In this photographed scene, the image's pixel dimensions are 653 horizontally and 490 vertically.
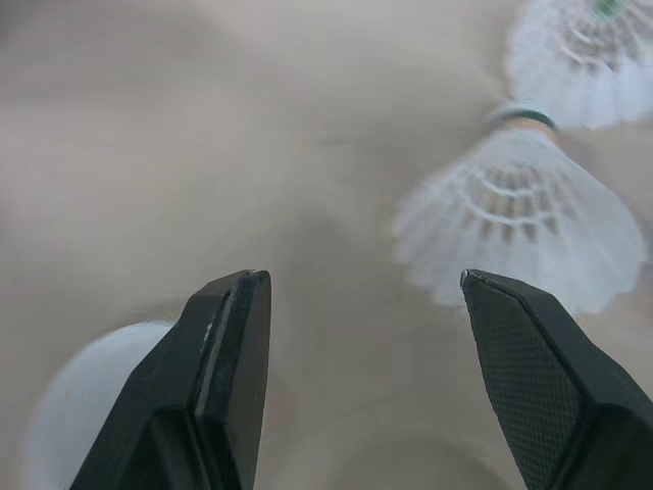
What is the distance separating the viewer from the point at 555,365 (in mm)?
63

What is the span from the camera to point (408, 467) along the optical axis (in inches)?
3.51

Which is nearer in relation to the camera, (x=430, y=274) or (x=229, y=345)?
(x=229, y=345)

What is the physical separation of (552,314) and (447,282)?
0.052 meters

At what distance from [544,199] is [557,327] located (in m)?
0.078

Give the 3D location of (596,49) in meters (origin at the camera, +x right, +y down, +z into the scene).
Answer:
(0.105, -0.077, 0.155)

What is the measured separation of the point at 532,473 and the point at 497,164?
10.1 cm

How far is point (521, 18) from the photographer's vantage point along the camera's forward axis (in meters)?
0.169

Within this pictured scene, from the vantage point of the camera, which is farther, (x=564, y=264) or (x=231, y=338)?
(x=564, y=264)

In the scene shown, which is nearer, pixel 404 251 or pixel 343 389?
pixel 343 389

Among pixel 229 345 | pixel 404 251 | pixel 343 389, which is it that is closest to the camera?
pixel 229 345

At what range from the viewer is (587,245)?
125 mm

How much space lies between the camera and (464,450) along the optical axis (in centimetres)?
8.6

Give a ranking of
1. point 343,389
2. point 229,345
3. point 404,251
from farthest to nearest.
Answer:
point 404,251 → point 343,389 → point 229,345

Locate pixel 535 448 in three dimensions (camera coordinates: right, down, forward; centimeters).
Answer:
(3.6, 3.5, 6.8)

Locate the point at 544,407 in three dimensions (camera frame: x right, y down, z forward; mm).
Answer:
(36, 27, 66)

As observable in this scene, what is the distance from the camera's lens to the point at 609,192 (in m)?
0.130

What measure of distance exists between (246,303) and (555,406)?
5.5 centimetres

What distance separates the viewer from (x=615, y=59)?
152 millimetres

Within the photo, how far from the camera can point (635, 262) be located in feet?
0.394

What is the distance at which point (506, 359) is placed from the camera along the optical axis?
7.8 centimetres

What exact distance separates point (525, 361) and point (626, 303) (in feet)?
0.220
